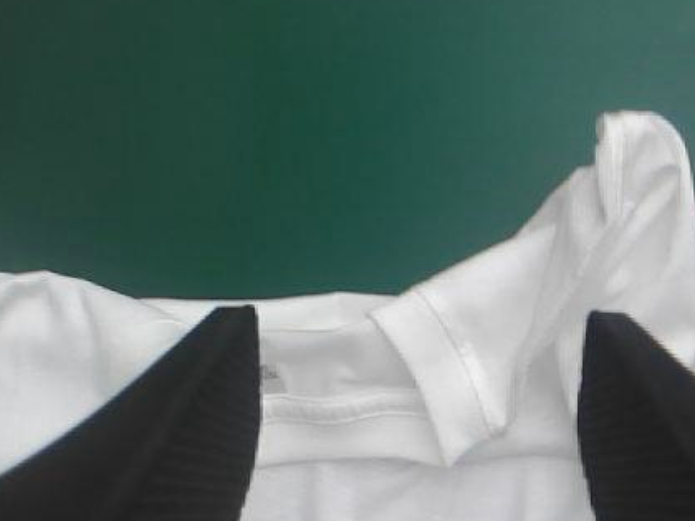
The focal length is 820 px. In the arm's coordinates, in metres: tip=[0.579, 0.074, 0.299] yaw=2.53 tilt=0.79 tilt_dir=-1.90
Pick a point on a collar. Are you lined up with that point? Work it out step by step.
Collar: at (447, 387)
Going straight down, the gripper lands at: (558, 446)
Offset right in the image ≈ -0.038 m
Offset up in the image ≈ 0.020 m
Image right, in the arm's axes = (cos(yaw), sin(yaw)) = (cos(2.53), sin(2.53)) = (-0.819, 0.574)
Image up, in the arm's axes = (-sin(yaw), cos(yaw)) = (-0.574, -0.819)
Move = offset right * image right + offset up * image up = -0.038 * (-0.819, 0.574) + 0.020 * (-0.574, -0.819) = (0.020, -0.038) m
Goal = tip + move = (0.579, 0.074) + (0.020, -0.038) = (0.599, 0.036) m
Length of the move = sqrt(0.020^2 + (-0.038)^2) = 0.043 m
Lined up (within 0.02 m)? 0.043 >= 0.02, so no
